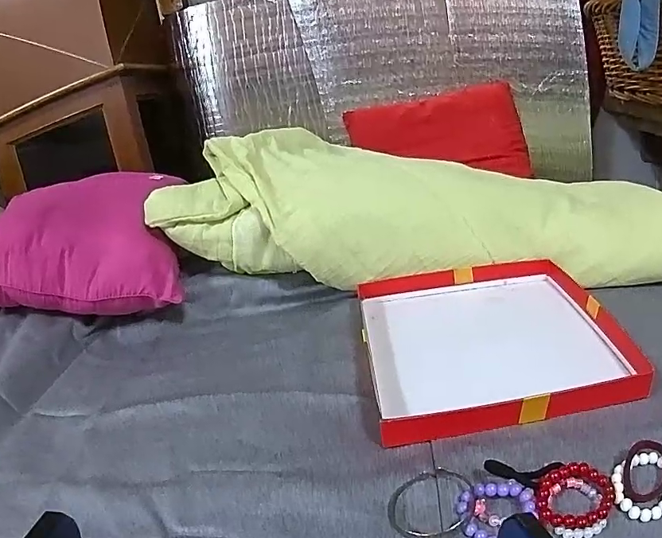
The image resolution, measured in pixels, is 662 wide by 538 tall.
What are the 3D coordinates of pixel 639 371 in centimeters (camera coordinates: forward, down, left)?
(39.5, 8.0, -29.9)

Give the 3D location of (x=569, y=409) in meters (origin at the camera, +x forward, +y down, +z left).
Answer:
(0.377, 0.111, -0.210)

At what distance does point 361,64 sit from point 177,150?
1.670 feet

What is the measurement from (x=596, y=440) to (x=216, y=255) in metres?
0.536

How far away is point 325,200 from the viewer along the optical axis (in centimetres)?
64.1

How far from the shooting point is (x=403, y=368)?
1.608ft

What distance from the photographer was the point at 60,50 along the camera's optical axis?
936mm

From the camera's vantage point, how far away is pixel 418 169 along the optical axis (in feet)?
2.206

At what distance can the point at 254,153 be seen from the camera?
720mm

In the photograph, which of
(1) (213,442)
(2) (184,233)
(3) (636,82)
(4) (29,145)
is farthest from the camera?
(4) (29,145)

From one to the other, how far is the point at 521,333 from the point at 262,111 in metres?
0.900

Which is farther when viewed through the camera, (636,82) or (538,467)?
(636,82)

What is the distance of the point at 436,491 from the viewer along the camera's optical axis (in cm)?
33.3

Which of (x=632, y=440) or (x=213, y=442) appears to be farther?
(x=213, y=442)

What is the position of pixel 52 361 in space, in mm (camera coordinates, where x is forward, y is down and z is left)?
(613, 119, 401)

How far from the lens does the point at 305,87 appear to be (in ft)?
3.797

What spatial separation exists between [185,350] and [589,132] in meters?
1.080

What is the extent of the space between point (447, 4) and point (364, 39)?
226 mm

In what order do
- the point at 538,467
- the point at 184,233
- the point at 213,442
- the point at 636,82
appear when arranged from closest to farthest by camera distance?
the point at 538,467, the point at 213,442, the point at 184,233, the point at 636,82

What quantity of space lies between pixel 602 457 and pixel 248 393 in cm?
35.0

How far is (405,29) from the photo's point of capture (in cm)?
108.0

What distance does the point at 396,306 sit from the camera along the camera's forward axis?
61.1 centimetres

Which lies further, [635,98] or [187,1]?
[187,1]
